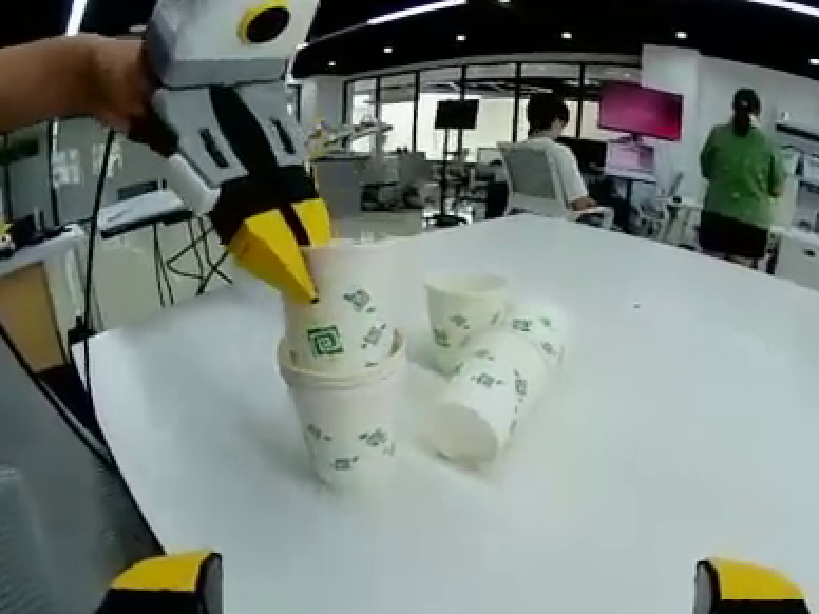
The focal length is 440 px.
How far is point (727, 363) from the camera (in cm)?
46.1
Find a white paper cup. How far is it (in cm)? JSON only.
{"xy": [338, 334], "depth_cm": 21.5}
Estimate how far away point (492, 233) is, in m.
1.021
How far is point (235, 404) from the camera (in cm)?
34.8
